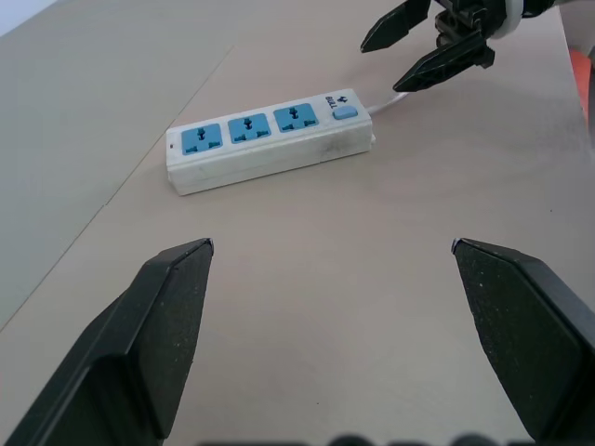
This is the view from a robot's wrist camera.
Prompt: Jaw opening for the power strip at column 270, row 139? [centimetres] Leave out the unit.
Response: 6

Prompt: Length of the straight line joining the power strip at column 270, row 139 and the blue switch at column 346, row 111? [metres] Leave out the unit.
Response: 0.07

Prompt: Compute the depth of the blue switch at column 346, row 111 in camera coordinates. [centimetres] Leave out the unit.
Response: 31

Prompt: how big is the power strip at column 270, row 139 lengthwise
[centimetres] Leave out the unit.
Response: 17

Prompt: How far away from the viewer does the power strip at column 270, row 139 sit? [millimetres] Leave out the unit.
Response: 304

